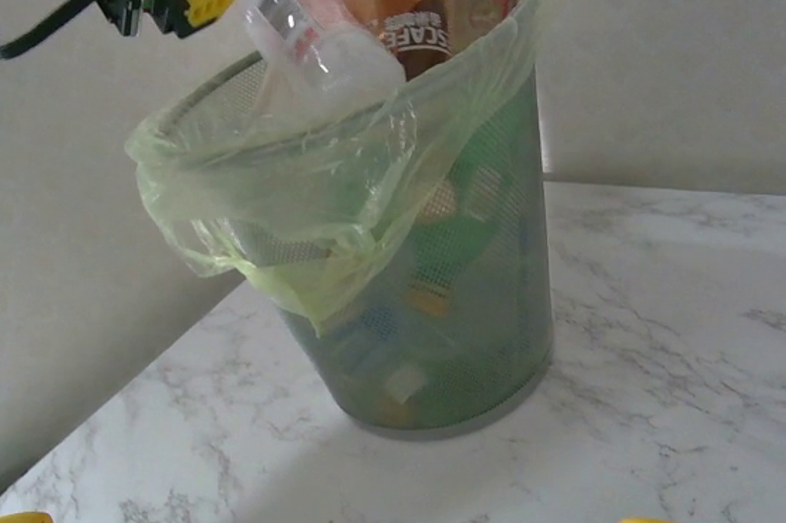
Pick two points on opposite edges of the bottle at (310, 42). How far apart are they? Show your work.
Real span ≈ 4.8 cm
Endpoints: (279, 69), (348, 11)
Span in the image = √((348 − 279)² + (69 − 11)²) = 90 px
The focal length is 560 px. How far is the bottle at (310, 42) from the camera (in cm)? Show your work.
Depth = focal length × real span ÷ span in the image = 560 × 4.8 ÷ 90 = 29.9 cm
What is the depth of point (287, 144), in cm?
27.4
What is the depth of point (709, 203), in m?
0.550
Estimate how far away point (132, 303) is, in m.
0.748
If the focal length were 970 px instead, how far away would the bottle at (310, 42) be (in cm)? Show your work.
Depth = focal length × real span ÷ span in the image = 970 × 4.8 ÷ 90 = 51.7 cm
